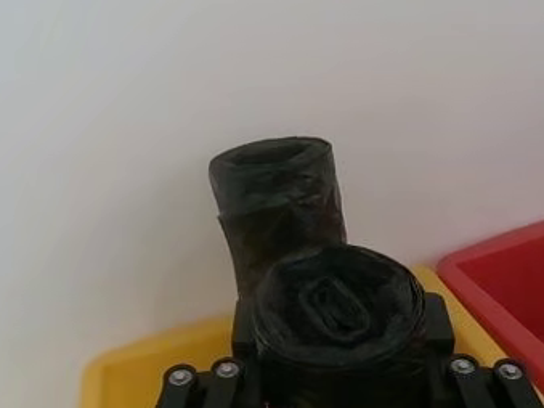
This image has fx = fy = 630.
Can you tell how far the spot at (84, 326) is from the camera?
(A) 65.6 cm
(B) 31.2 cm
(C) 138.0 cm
B
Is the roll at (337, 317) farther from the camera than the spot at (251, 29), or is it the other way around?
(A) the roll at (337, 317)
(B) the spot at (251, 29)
B
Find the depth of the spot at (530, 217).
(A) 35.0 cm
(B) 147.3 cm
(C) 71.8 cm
A
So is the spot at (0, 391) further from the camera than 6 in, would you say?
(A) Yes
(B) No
A
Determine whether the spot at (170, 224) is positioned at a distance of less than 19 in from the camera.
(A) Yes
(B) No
A
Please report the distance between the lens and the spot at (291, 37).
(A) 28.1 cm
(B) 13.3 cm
A
